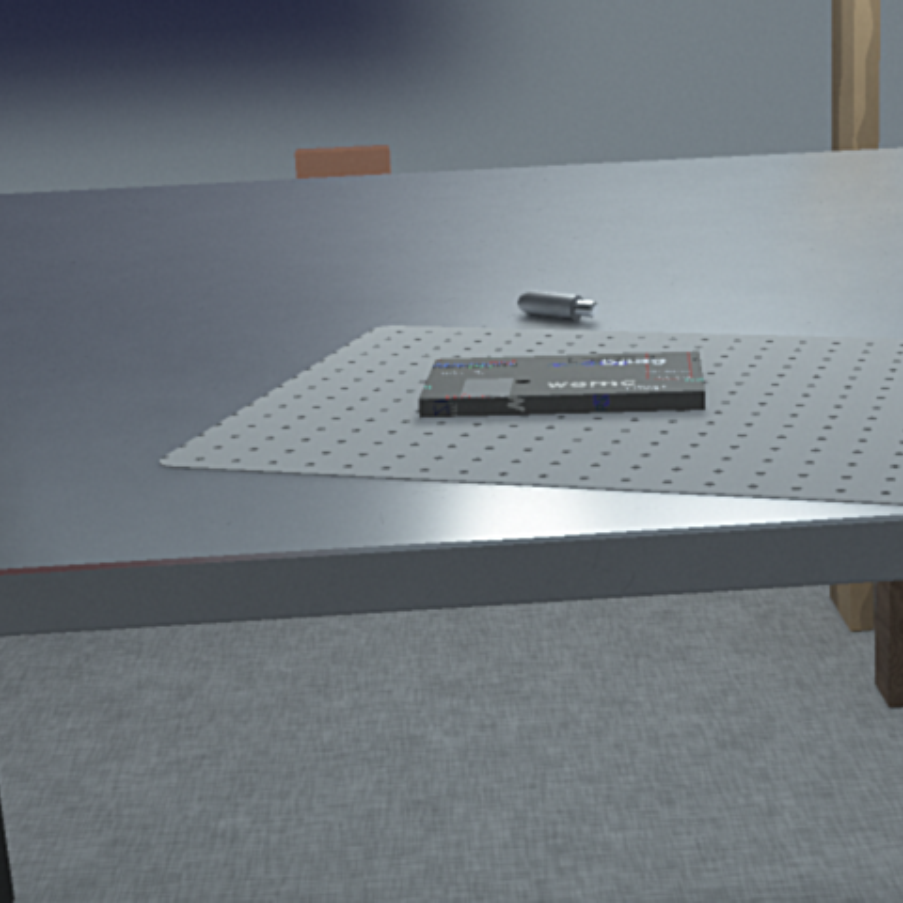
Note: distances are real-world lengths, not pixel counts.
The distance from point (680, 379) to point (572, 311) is 198 millimetres.
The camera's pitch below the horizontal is 17 deg.
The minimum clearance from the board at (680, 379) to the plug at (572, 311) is 123 millimetres.
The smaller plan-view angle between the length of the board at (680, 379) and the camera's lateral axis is 6 deg.
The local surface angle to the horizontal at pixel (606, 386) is 2 deg.
